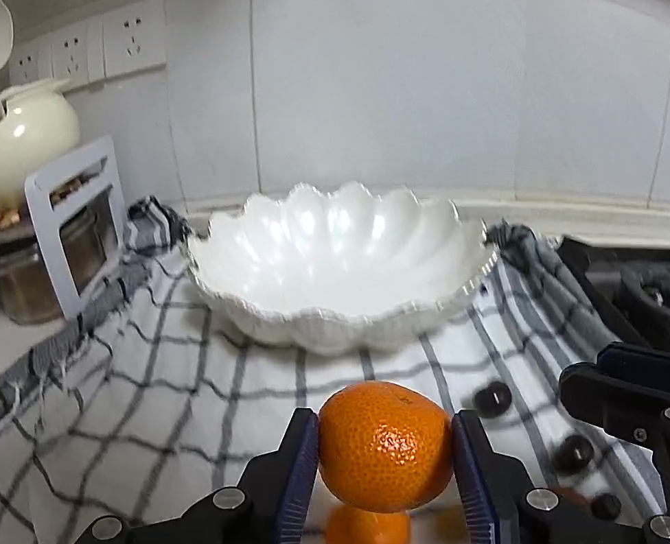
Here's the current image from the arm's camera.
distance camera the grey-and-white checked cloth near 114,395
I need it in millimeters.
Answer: About 299 millimeters
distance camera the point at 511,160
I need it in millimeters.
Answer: About 510 millimeters
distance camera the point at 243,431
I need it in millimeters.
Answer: About 269 millimeters
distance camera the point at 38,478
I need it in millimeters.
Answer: About 221 millimeters
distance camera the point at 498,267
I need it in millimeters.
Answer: About 423 millimeters
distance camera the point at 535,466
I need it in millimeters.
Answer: About 224 millimeters
